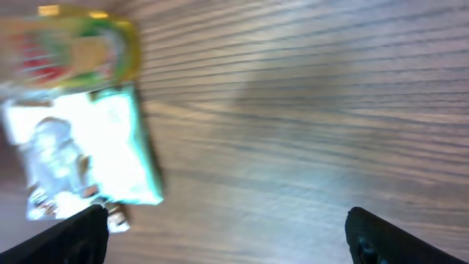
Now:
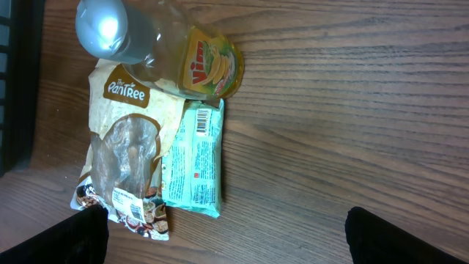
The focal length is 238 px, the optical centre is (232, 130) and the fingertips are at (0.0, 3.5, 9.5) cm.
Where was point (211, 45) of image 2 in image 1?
[52, 31]
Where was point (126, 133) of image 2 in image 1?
[46, 140]
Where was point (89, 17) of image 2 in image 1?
out of view
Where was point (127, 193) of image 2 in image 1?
[72, 194]
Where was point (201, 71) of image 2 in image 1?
[52, 65]
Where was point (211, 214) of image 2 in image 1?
[151, 202]
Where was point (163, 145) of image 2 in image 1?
[81, 145]
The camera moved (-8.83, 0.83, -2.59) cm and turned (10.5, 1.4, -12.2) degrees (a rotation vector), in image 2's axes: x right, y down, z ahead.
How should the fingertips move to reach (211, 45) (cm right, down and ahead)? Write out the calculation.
In image 1: (52, 31)
Lens distortion: small
With the camera's turn undone = (52, 31) rotated by (-10.5, -1.4, 12.2) degrees = (75, 44)
Parallax in x = 75 - 211 = -136 px
Pixels from centre = 75 - 232 = -157 px
Depth = (focal length * move right - pixels from centre * move ahead) / parallax = (238 * (-8.83) - (-157) * (-2.59)) / (-136) = (-2101.54 - 406.63) / (-136) = -2508.17 / (-136) = 18.4 cm
Right of the camera = (x - centre x) * depth / focal length = (211 - 232) * 18.4 / 238 = -1.6 cm
Down from the camera = (y - centre y) * depth / focal length = (45 - 130) * 18.4 / 238 = -6.6 cm
From the fingertips = (right, down, depth) - fingertips = (-1.6, -6.6, 18.4) - (0.0, 3.5, 9.5) = (-1.6, -10.1, 8.9) cm
Is that point where the fingertips would close? no
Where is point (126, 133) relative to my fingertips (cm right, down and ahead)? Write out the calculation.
In image 1: (46, 140)
Lens distortion: small
With the camera's turn undone = (46, 140) rotated by (-10.5, -1.4, 12.2) degrees = (32, 143)
Parallax in x = 32 - 126 = -94 px
Pixels from centre = 32 - 232 = -200 px
Depth = (focal length * move right - pixels from centre * move ahead) / parallax = (238 * (-8.83) - (-200) * (-2.59)) / (-94) = (-2101.54 - 518) / (-94) = -2619.54 / (-94) = 27.9 cm
Right of the camera = (x - centre x) * depth / focal length = (126 - 232) * 27.9 / 238 = -12.4 cm
Down from the camera = (y - centre y) * depth / focal length = (133 - 130) * 27.9 / 238 = 0.4 cm
From the fingertips = (right, down, depth) - fingertips = (-12.4, 0.4, 27.9) - (0.0, 3.5, 9.5) = (-12.4, -3.1, 18.4) cm
Is that point where the fingertips would close? no
